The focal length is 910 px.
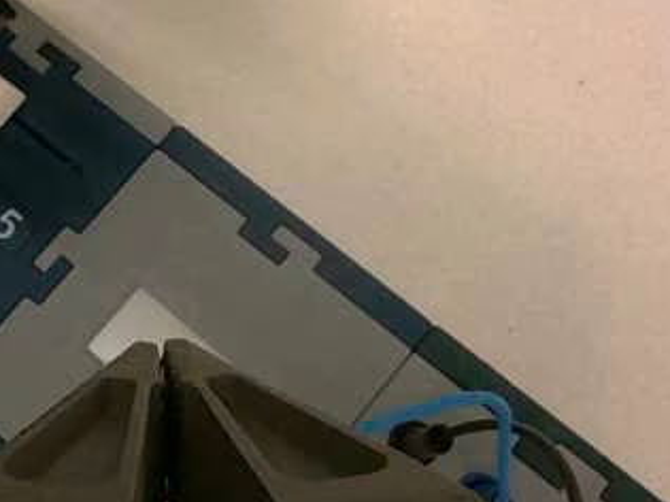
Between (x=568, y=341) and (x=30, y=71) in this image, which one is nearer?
(x=30, y=71)

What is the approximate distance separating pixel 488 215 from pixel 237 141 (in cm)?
10.2

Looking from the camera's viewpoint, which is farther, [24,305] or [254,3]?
[254,3]

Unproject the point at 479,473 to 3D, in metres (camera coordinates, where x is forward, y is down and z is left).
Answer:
(0.269, 0.061, -0.037)

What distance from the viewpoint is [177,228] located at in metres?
0.277

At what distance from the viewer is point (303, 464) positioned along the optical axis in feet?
0.311

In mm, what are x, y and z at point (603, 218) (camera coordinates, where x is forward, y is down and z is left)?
(384, -13, -98)

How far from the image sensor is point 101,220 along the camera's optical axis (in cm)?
27.4

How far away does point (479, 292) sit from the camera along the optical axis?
371 mm

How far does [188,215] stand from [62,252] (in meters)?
0.041

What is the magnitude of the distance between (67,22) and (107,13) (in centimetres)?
1.8

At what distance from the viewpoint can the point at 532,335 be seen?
37.0 centimetres

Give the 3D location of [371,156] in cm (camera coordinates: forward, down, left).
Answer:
(37.9, -3.8, -1.2)

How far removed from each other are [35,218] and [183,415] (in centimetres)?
17.4

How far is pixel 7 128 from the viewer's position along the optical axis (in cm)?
27.6

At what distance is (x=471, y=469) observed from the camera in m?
0.268

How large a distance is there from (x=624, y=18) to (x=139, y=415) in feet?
1.141

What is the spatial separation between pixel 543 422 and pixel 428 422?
32 millimetres

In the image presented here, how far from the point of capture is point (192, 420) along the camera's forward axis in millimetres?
111

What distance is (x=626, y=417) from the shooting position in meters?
0.366
